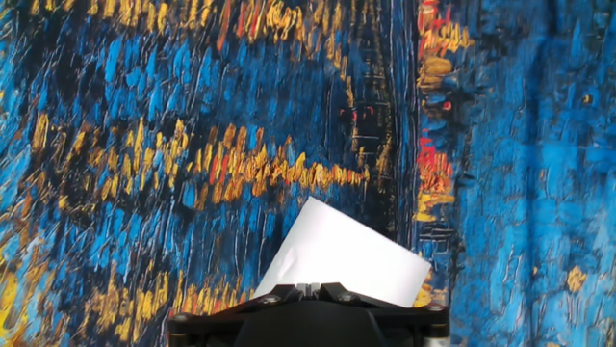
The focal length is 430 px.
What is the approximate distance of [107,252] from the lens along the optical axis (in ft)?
1.284

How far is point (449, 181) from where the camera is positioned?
1.419 feet

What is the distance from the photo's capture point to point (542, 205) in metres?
0.445

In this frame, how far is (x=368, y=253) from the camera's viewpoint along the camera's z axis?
31.3cm

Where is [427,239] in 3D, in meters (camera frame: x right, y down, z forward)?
(0.114, 0.059, 0.431)

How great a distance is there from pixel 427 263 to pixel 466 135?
0.156m

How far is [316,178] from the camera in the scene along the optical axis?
0.416 m

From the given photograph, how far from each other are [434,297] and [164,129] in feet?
1.003

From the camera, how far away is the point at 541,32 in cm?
44.3

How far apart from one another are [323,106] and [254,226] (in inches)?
5.17

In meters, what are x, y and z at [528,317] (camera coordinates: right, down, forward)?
(0.217, 0.138, 0.437)

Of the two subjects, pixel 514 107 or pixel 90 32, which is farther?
pixel 514 107

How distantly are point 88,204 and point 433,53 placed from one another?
0.354 m

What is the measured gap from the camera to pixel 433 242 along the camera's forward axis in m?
0.431

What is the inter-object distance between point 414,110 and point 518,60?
12.0cm

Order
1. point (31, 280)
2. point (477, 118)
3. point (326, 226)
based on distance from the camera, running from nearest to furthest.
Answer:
point (326, 226)
point (31, 280)
point (477, 118)

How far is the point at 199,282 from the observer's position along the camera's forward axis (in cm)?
40.2

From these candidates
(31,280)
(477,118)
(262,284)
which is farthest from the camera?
(477,118)

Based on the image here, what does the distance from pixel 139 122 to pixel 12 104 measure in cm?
10.8

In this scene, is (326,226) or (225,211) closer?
(326,226)

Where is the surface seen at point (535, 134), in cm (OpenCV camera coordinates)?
(22.6, -4.6, 44.1)

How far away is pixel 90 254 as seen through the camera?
1.278 ft

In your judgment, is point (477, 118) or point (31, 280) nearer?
point (31, 280)
